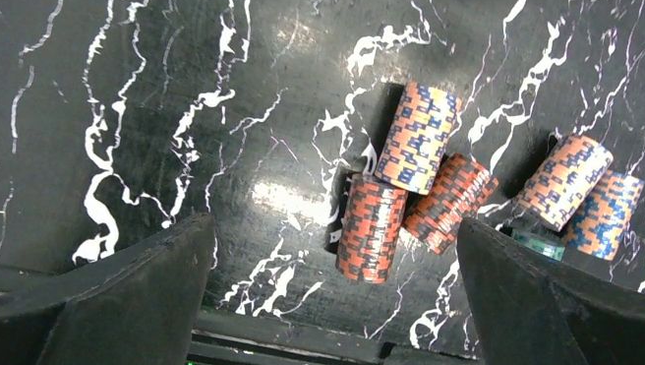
Prompt: From the camera, how far is the dark marbled table at (127, 80)? No need to be exact.
Response: About 27 cm.

Prompt: What's the camera's distance to point (228, 158)? No need to be exact.
Response: About 29 cm.

Prompt: If you stretched a string from point (400, 17) straight to the dark marbled table at (127, 80), how long would it be? No need to be exact.
Response: About 18 cm.

Prompt: Depth estimate for point (312, 184), please. No need to be exact.
Response: About 30 cm.

Prompt: Estimate the distance from the camera to point (347, 264). No need to be exact.
Response: About 29 cm.

Prompt: Determine the distance from point (347, 264) to point (343, 95). No need to be exact.
Response: About 12 cm.

Prompt: how far between point (327, 225) and point (322, 299)
No need to be exact.
Response: About 6 cm.

Prompt: Estimate the distance from the camera to point (322, 299). No need to be exact.
Response: About 33 cm.

